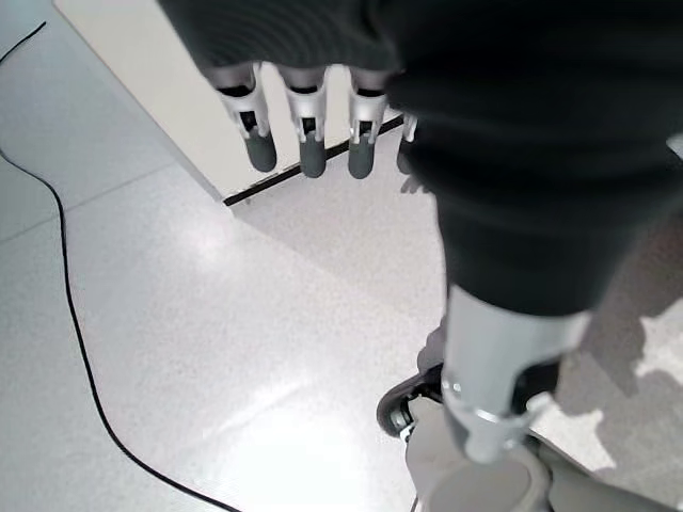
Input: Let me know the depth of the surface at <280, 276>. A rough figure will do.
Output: 58 cm
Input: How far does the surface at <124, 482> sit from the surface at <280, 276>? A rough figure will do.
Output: 40 cm
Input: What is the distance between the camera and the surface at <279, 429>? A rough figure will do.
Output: 51 cm
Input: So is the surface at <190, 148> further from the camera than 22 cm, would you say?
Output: Yes
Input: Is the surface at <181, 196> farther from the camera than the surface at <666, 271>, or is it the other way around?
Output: The surface at <181, 196>
